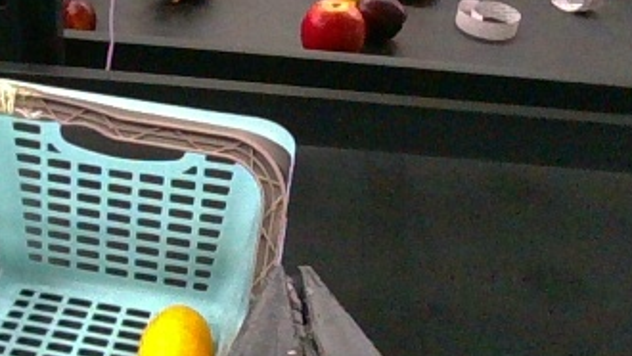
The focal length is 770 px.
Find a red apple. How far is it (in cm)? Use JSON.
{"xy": [332, 25], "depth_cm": 112.5}
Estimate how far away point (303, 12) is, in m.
1.300
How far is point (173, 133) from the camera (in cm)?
39.8
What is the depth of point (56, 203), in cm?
68.4
